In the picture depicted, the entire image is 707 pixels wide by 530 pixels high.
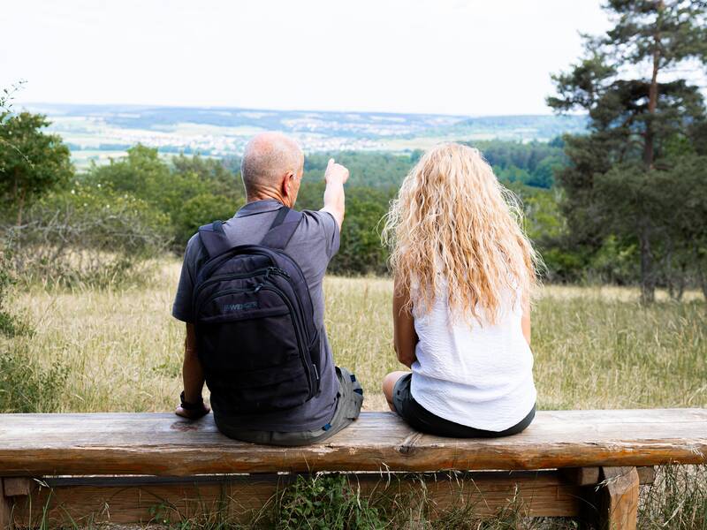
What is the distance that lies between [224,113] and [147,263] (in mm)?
68025

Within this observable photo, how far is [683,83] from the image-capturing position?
17047mm

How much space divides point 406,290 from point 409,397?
450 mm

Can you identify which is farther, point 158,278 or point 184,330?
point 158,278

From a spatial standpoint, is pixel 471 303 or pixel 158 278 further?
pixel 158 278

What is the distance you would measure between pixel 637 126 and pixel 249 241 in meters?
17.7

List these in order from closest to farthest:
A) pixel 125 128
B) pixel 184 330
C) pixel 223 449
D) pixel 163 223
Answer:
pixel 223 449 → pixel 184 330 → pixel 163 223 → pixel 125 128

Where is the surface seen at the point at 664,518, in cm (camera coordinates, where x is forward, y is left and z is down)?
(279, -129, 105)

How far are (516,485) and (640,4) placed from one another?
16.8 meters

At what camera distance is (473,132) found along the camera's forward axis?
45.2m

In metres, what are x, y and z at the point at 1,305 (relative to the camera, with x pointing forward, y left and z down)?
(5.34, 2.80, 0.32)

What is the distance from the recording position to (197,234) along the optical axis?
232cm

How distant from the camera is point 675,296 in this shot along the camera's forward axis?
14406 mm

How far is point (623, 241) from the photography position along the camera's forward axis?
21078 millimetres

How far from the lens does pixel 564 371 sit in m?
5.27

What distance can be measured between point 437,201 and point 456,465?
1.00 meters

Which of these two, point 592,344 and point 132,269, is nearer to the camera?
point 592,344

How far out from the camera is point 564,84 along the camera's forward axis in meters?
17.9

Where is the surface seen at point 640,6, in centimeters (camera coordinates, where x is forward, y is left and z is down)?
(1641, -701, -632)

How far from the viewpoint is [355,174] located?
3209 cm

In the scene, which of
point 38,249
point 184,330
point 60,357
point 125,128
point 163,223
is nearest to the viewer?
point 60,357

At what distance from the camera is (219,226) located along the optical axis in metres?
2.31

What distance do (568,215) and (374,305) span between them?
47.5 ft
